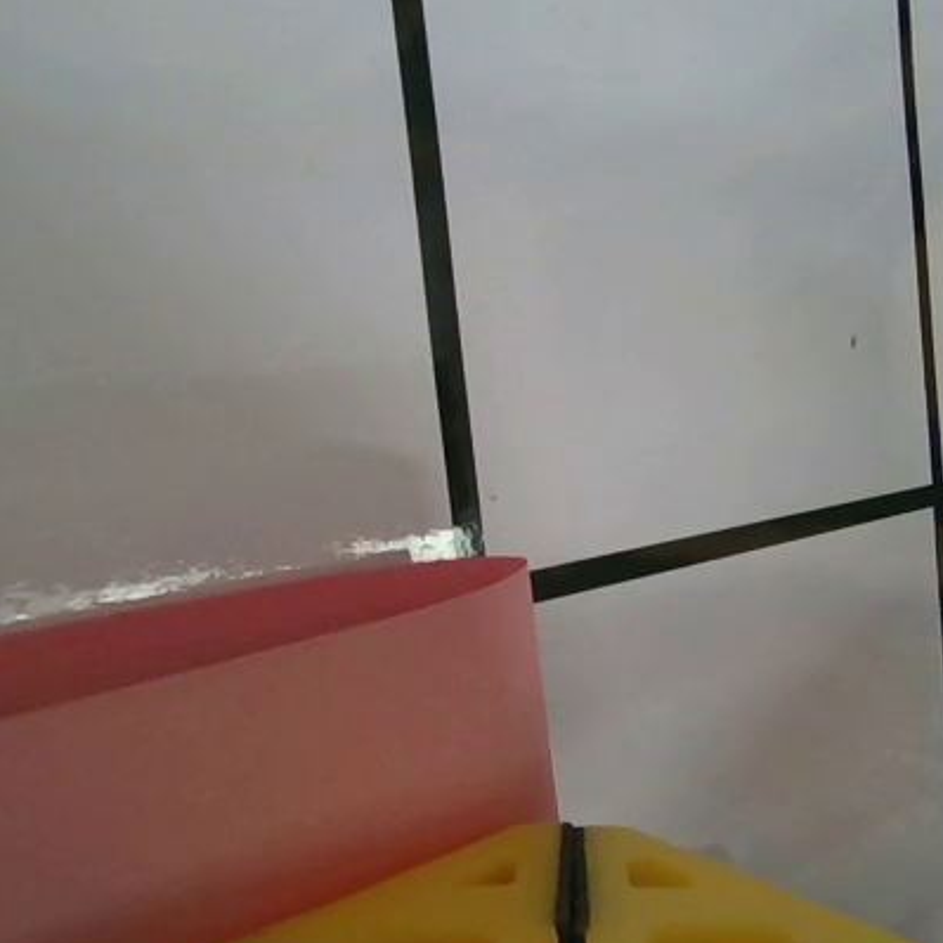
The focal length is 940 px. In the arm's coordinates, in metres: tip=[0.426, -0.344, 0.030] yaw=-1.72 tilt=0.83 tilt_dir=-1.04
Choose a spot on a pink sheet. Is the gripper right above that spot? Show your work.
Pink sheet: at (62, 807)
Where the gripper would land: (472, 827)
Offset right in the picture ≈ -0.045 m
Offset up in the picture ≈ 0.012 m
Picture right, in the arm's axes = (cos(yaw), sin(yaw)) = (cos(-1.72), sin(-1.72)) = (-0.149, -0.989)
Picture up, in the arm's axes = (-sin(yaw), cos(yaw)) = (0.989, -0.149)
Move = offset right × picture right + offset up × picture up = -0.045 × (-0.149, -0.989) + 0.012 × (0.989, -0.149) = (0.019, 0.043) m
Target = tip + move = (0.426, -0.344) + (0.019, 0.043) = (0.445, -0.301) m
Length of the move = √(0.019² + 0.043²) = 0.047 m
Lined up (within 0.02 m)? 0.047 ≥ 0.02, so no
